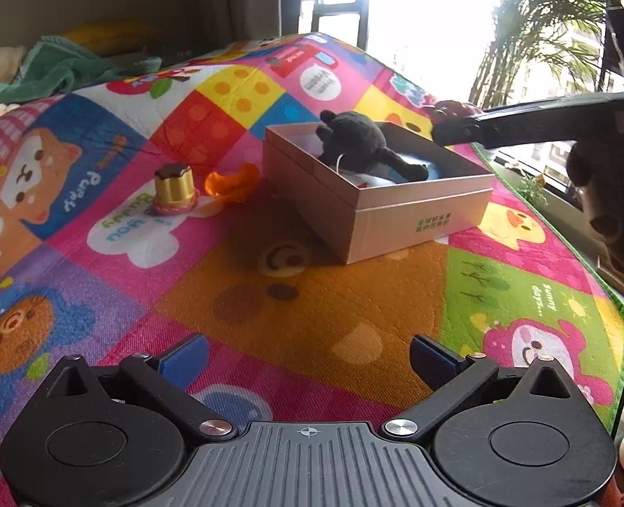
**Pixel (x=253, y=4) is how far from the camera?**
60.8 cm

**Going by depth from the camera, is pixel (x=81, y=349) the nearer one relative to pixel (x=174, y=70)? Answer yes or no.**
Yes

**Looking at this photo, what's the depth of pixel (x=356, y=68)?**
55.7 cm

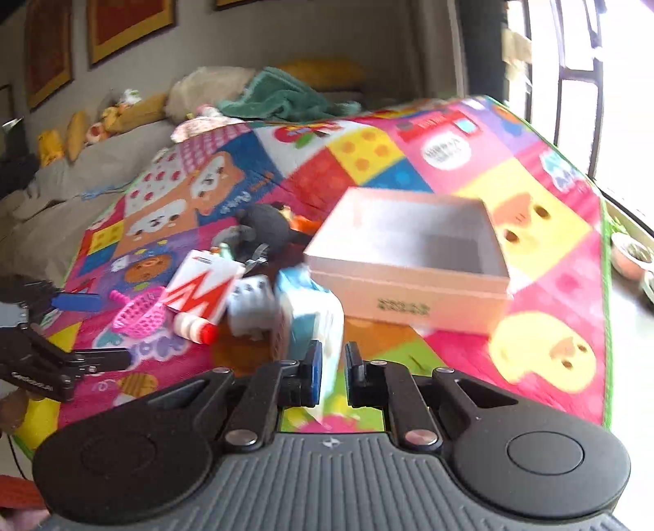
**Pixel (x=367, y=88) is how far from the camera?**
96.7 cm

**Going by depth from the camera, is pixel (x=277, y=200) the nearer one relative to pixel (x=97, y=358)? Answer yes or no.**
No

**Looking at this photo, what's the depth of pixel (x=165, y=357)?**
27.9 cm

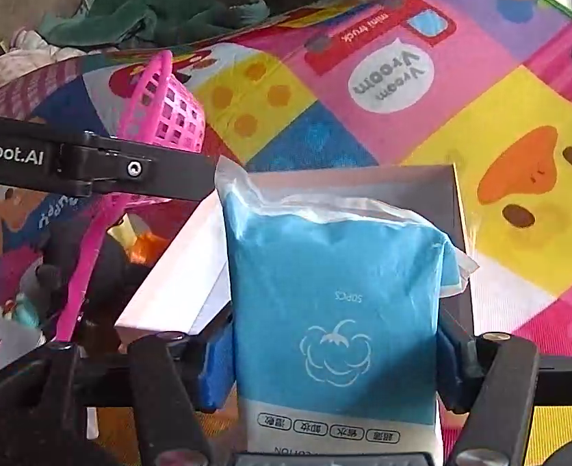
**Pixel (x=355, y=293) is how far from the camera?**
11.9 cm

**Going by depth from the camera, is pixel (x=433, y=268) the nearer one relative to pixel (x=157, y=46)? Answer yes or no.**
Yes

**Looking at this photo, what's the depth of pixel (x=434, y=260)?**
12.1 cm

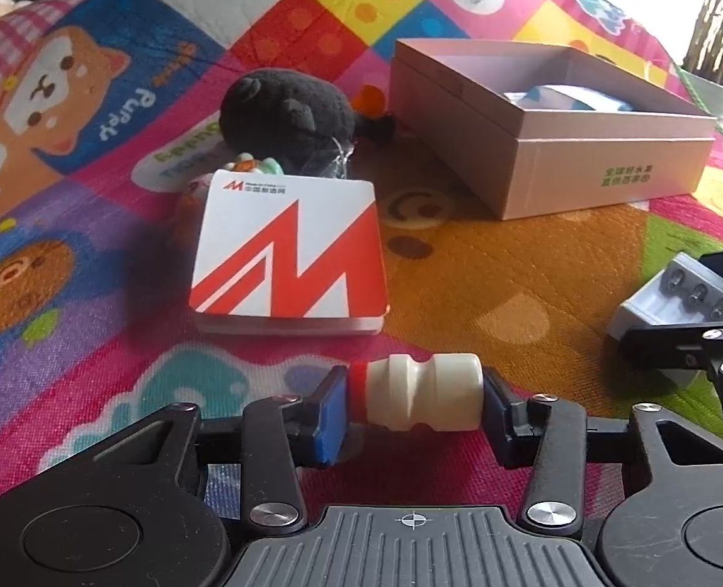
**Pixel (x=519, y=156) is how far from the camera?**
23.8 cm

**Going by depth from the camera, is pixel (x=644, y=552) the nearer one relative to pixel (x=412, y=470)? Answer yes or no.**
Yes

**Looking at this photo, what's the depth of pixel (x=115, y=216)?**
27.3 cm

